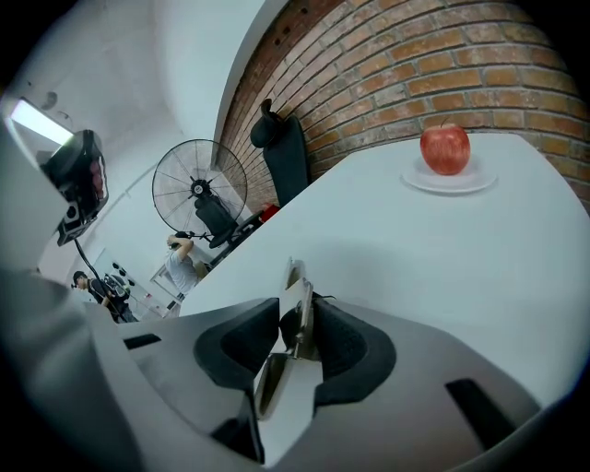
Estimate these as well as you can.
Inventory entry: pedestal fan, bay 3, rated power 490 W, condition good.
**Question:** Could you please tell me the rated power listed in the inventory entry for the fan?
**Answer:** 490 W

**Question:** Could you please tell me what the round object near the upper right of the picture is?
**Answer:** A red apple

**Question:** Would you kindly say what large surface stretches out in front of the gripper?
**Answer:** A white table

**Question:** The small white plate @ <416, 182> — depth? Roughly is fine. Reply in plain English.
**Answer:** 170 millimeters.

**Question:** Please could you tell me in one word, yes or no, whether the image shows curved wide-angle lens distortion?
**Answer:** Yes

**Question:** For this image, is the camera closer to the surface at <360, 229> or not, when compared with the surface at <371, 282>? Yes or no?
**Answer:** no

